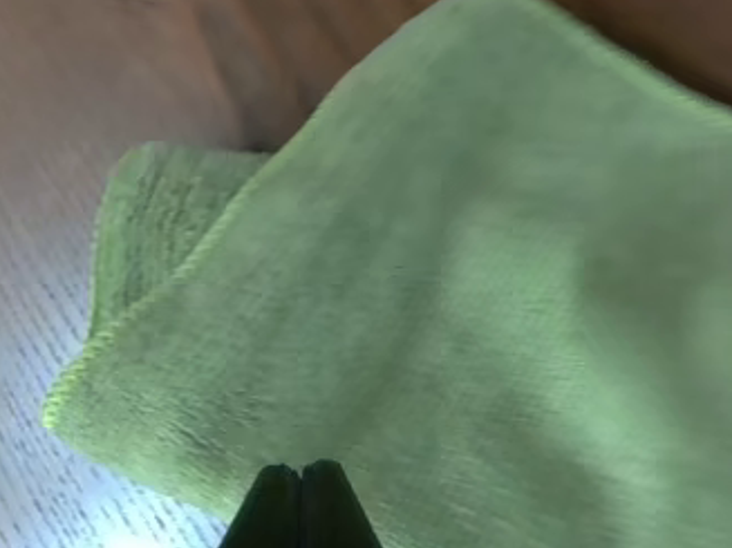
1. What distance is the cloth seen at (545, 280) from the camera at?
The camera is 15.8 cm from the cloth seen at (545, 280).
2. Depth reading at the point at (688, 235)?
That's 15.8 cm.
3. Camera distance of the point at (388, 506)?
The camera is 15.4 cm from the point at (388, 506).
4. Depth to the point at (542, 269), please.
It's 15.8 cm away.
5. I want to know how far the point at (352, 157) is from the camera.
The camera is 15.9 cm from the point at (352, 157).
6. distance the point at (589, 7) and the point at (388, 506)
approx 12.6 cm
7. depth from camera for the point at (589, 7)
It's 18.0 cm away.
8. i need the depth for the point at (558, 126)
Maybe 16.4 cm.
